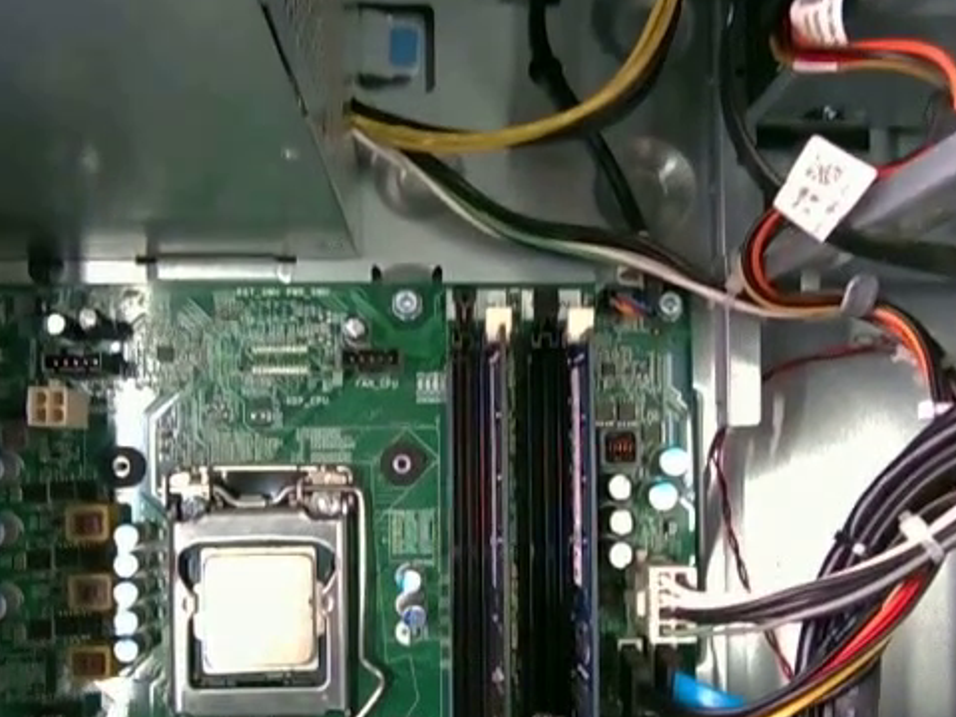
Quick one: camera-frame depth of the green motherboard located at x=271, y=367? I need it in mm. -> roughly 214 millimeters
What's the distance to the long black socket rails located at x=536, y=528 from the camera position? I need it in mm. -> roughly 208 millimeters
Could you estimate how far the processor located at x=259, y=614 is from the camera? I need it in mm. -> roughly 206 millimeters
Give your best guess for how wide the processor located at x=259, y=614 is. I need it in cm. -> roughly 3.3 centimeters
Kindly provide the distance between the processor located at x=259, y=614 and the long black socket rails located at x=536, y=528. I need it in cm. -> roughly 7.6 centimeters
